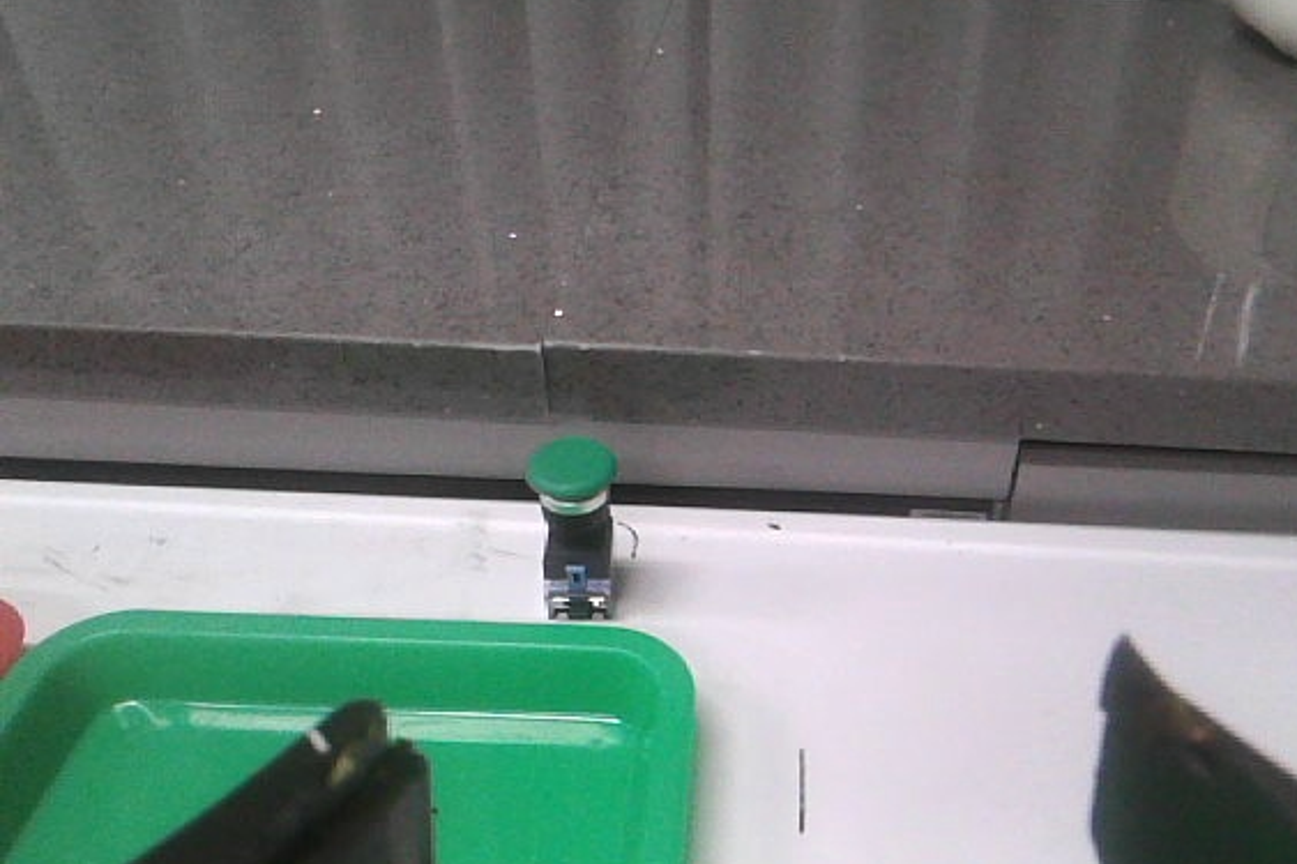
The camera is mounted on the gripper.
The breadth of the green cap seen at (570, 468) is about 3.7 centimeters.
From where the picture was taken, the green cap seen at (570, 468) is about 47.9 centimeters away.
